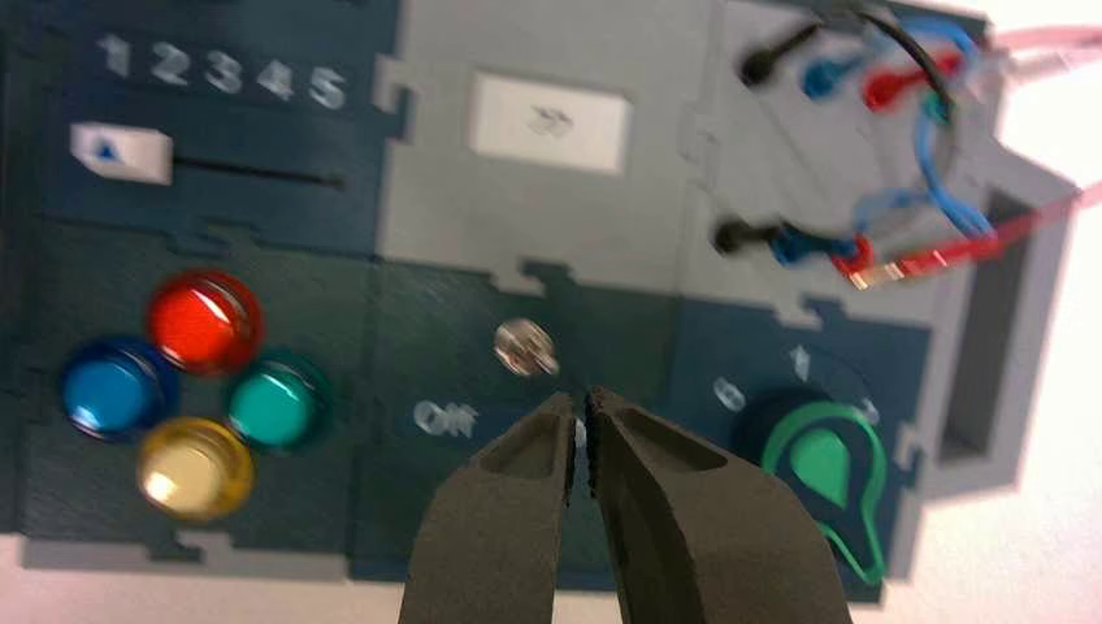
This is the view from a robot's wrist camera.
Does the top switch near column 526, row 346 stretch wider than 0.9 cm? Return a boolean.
True
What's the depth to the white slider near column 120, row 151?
14.9 cm.
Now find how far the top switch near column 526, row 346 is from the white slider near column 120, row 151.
12.8 cm.
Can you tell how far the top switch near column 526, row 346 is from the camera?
18.3 cm.
